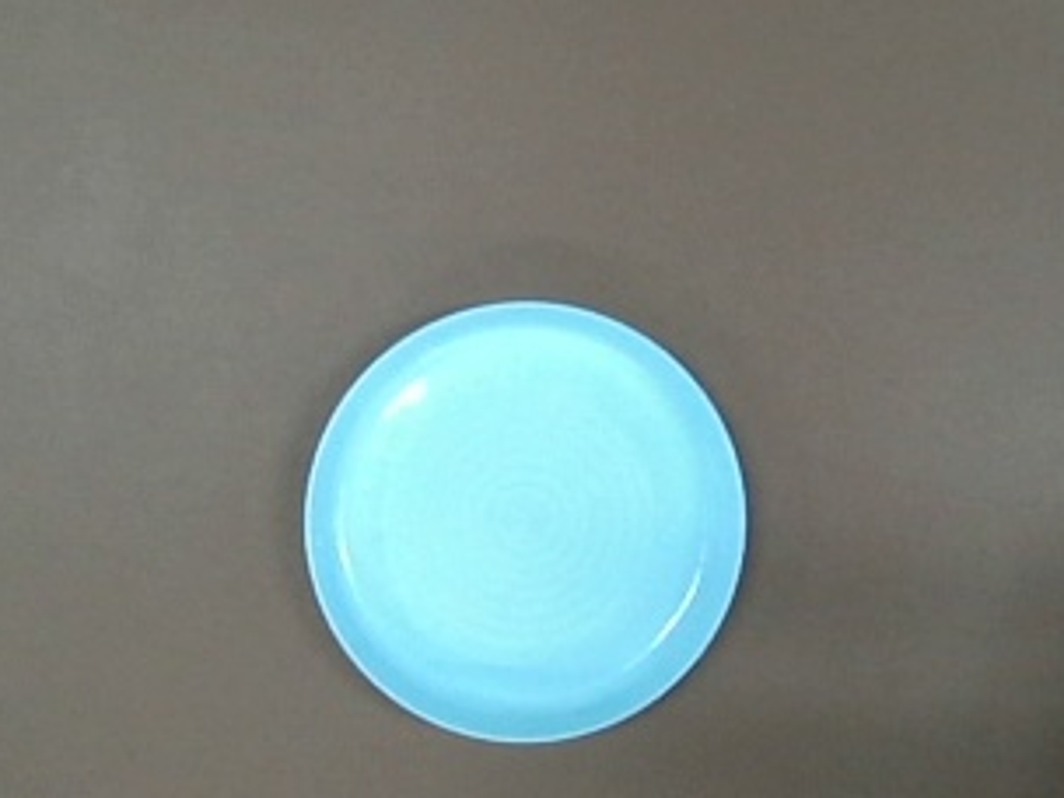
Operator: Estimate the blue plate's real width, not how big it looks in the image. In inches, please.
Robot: 7.3
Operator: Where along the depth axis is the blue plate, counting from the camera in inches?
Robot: 23.1
